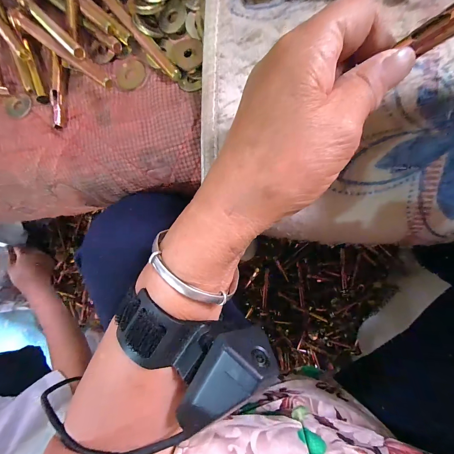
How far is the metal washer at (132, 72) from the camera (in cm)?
20.0
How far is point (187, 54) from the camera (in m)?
0.19
